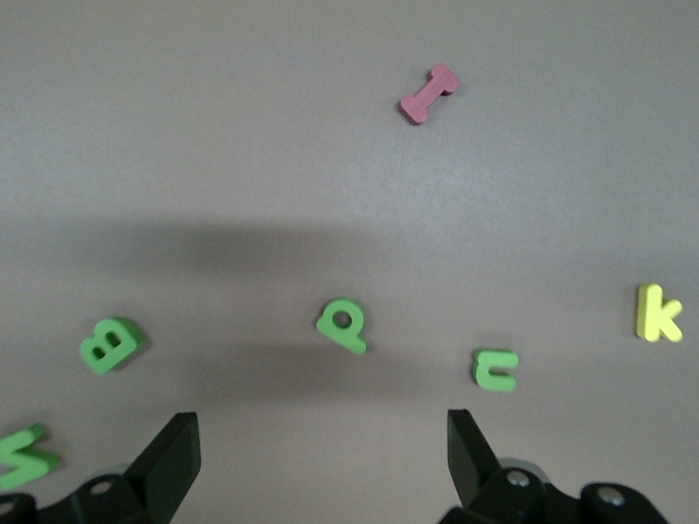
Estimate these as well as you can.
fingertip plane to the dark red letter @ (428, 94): 3.3 inches
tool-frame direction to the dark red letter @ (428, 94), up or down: up
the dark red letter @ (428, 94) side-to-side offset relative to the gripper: 2.1 inches to the right
